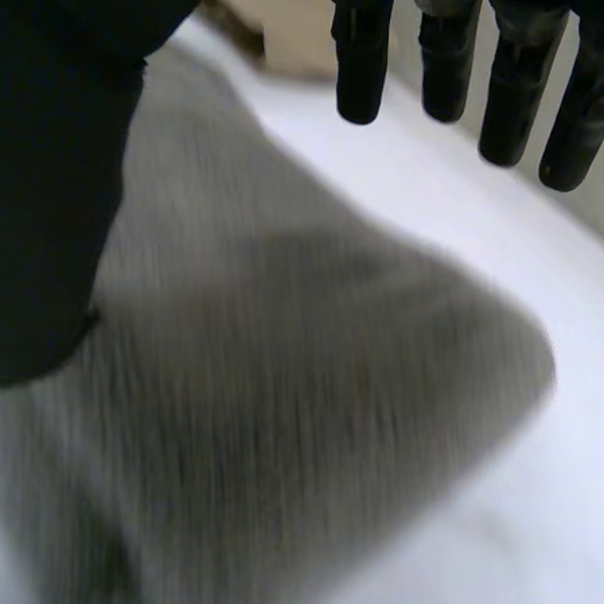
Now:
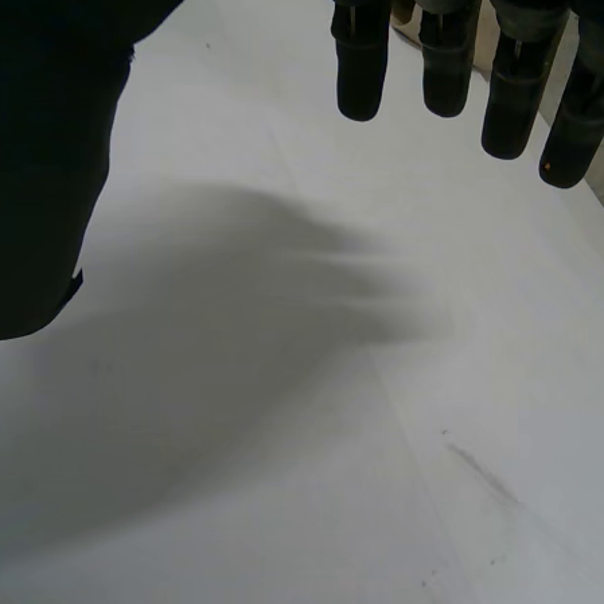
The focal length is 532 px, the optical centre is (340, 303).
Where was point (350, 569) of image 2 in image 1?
out of view
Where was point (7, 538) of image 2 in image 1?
out of view
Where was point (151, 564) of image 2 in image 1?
out of view
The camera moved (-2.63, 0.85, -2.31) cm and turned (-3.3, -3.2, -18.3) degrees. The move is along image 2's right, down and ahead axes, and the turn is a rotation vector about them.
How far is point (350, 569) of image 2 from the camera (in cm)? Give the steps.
In image 1: out of view, so can't triangulate
Estimated depth ≈ 15.1 cm
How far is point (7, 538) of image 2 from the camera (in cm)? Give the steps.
In image 1: out of view, so can't triangulate
Estimated depth ≈ 10.5 cm
